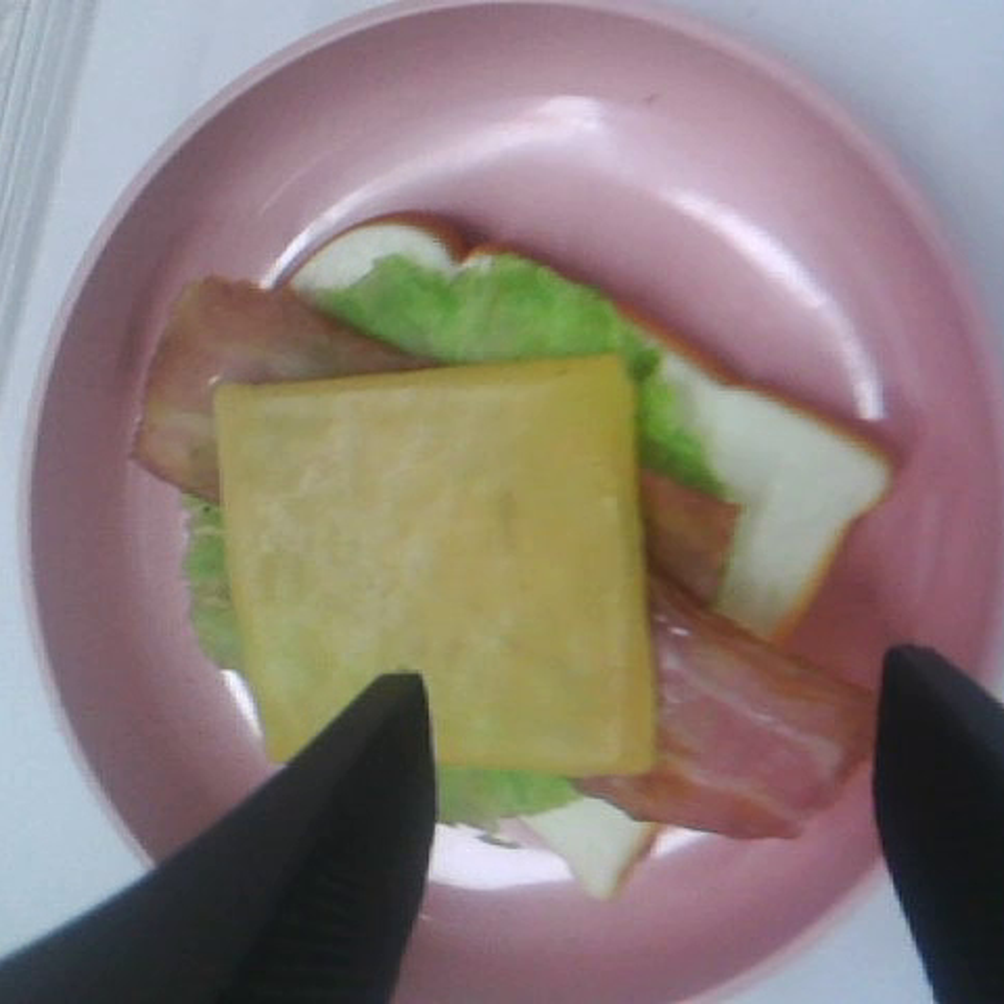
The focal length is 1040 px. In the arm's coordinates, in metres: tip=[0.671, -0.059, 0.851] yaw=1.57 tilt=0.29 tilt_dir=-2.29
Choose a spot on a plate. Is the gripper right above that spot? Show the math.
Plate: at (618, 141)
Going straight down, the gripper lands at: (717, 556)
Gap right in the image ≈ -0.027 m
Gap up in the image ≈ 0.080 m
Image right, in the arm's axes = (cos(yaw), sin(yaw)) = (cos(1.57), sin(1.57)) = (0.001, 1.000)
Image up, in the arm's axes = (-sin(yaw), cos(yaw)) = (-1.000, 0.001)
Move = gap right * image right + gap up * image up = -0.027 * (0.001, 1.000) + 0.080 * (-1.000, 0.001) = (-0.080, -0.027) m
Target = tip + move = (0.671, -0.059) + (-0.080, -0.027) = (0.591, -0.086) m
Length of the move = sqrt((-0.080)^2 + (-0.027)^2) = 0.084 m
Lined up (within 0.02 m)? 0.084 >= 0.02, so no
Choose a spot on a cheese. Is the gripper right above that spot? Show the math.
Cheese: at (431, 521)
Going straight down, the gripper lands at: (717, 556)
Gap right in the image ≈ -0.055 m
Gap up in the image ≈ 0.005 m
Image right, in the arm's axes = (cos(yaw), sin(yaw)) = (cos(1.57), sin(1.57)) = (0.001, 1.000)
Image up, in the arm's axes = (-sin(yaw), cos(yaw)) = (-1.000, 0.001)
Move = gap right * image right + gap up * image up = -0.055 * (0.001, 1.000) + 0.005 * (-1.000, 0.001) = (-0.005, -0.055) m
Target = tip + move = (0.671, -0.059) + (-0.005, -0.055) = (0.666, -0.114) m
Length of the move = sqrt((-0.005)^2 + (-0.055)^2) = 0.055 m
Lined up (within 0.02 m)? 0.055 >= 0.02, so no
